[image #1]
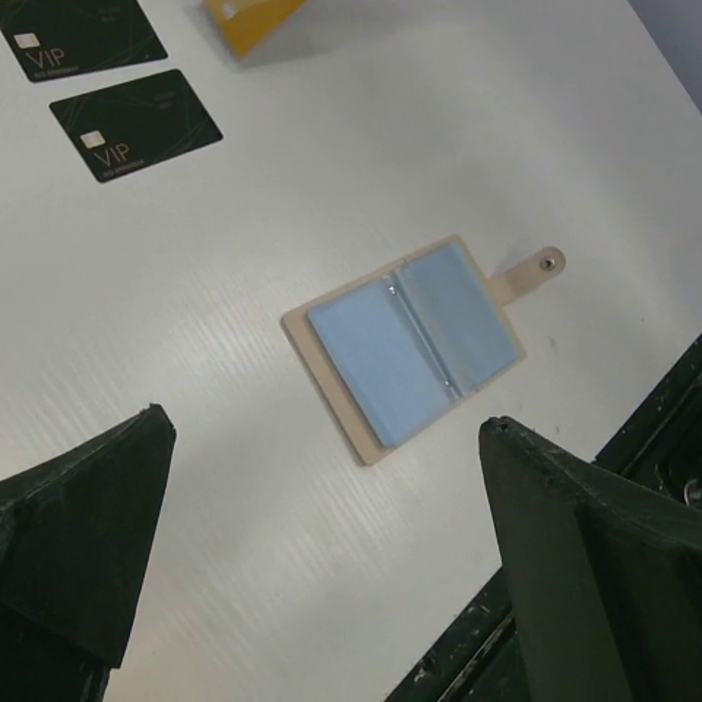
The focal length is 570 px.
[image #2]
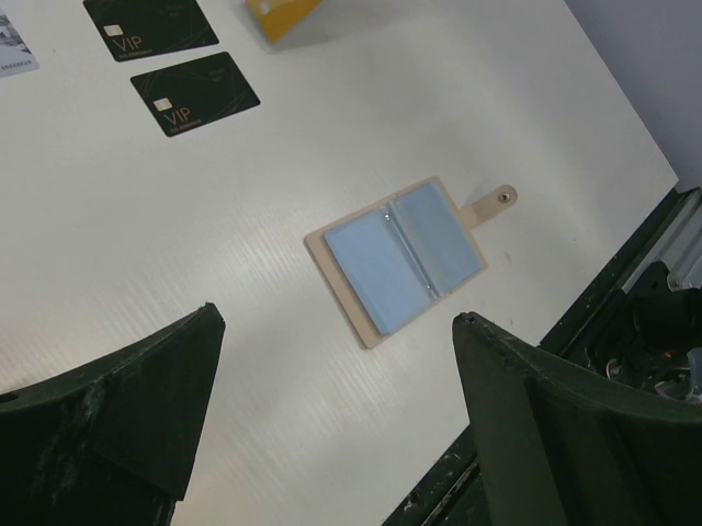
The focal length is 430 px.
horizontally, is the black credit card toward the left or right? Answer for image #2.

Left.

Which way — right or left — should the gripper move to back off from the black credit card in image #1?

Right.

